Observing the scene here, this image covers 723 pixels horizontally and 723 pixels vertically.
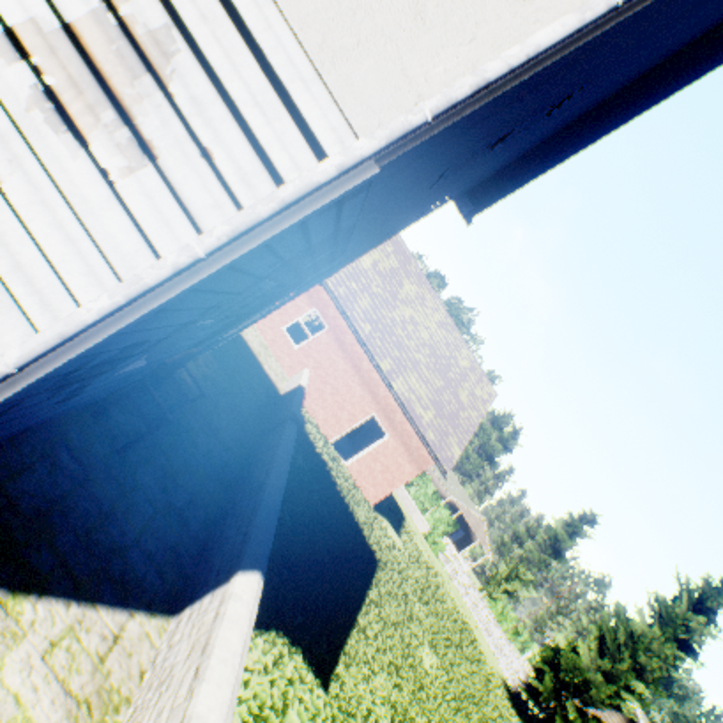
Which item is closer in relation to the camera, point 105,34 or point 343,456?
point 105,34

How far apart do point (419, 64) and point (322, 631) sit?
909 cm

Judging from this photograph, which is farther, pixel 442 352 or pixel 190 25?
pixel 442 352

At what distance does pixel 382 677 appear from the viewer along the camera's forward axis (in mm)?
11339

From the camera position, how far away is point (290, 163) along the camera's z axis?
2.85 meters

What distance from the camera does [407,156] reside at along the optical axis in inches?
120

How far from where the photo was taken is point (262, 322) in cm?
2271

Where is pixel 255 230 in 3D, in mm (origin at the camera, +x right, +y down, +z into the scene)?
(-531, -670, 2858)

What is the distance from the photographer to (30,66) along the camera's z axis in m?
2.73

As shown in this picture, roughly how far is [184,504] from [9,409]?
171 inches

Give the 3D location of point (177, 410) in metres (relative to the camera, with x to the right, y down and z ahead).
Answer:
(-2.39, 0.62, 7.64)

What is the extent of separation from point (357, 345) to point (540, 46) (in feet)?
66.8

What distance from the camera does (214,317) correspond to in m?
5.87

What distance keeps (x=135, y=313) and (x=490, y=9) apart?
2.40m

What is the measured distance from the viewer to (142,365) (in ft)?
18.9

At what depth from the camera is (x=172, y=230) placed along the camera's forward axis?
9.35 feet

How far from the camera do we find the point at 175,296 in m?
2.90

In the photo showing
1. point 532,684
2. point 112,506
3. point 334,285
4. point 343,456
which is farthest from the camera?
point 532,684

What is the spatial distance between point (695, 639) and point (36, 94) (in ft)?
108

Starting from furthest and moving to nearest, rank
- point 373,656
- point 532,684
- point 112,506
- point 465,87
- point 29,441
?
point 532,684 → point 373,656 → point 112,506 → point 29,441 → point 465,87

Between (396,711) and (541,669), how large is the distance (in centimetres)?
2149

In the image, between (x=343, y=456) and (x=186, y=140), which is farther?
(x=343, y=456)

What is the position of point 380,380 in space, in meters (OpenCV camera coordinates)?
(0.84, 0.72, 23.25)
